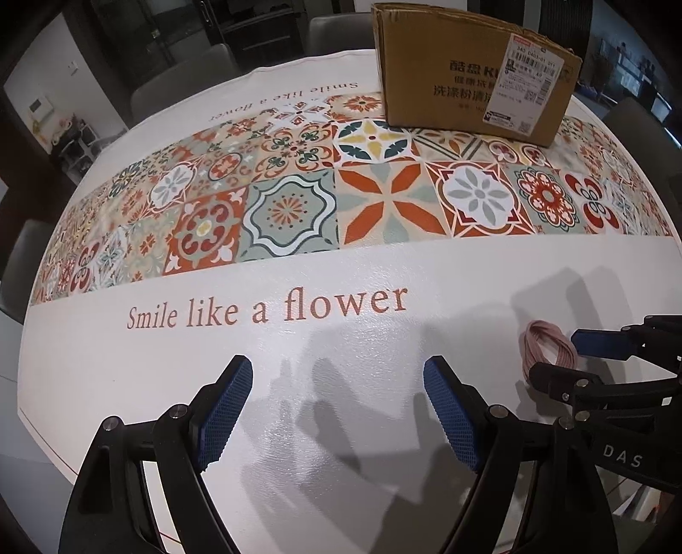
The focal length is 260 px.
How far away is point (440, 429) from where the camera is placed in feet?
0.46

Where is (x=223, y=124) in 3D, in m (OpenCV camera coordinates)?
(-0.183, -0.266, 0.332)

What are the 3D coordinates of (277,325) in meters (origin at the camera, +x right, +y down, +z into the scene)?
(-0.043, 0.026, 0.183)

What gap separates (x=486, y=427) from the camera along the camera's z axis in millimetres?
67

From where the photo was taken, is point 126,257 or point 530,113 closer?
point 530,113

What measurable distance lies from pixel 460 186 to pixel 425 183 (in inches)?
1.36

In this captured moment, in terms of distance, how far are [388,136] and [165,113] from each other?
2.057 feet

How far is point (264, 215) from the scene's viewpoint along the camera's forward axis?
228 mm

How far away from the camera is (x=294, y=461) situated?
5.63 inches

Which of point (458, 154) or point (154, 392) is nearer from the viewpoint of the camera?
point (154, 392)

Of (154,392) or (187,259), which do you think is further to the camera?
(187,259)

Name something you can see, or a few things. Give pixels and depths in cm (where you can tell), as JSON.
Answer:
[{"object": "box", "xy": [473, 81]}, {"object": "tablecloth", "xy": [179, 383], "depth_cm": 17.4}]

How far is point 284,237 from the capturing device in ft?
0.70

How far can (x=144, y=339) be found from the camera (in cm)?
19.5

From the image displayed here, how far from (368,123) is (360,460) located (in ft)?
1.09

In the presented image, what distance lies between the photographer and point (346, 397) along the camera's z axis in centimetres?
15.7

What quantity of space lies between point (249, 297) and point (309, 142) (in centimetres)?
19.2

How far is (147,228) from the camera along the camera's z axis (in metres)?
0.26
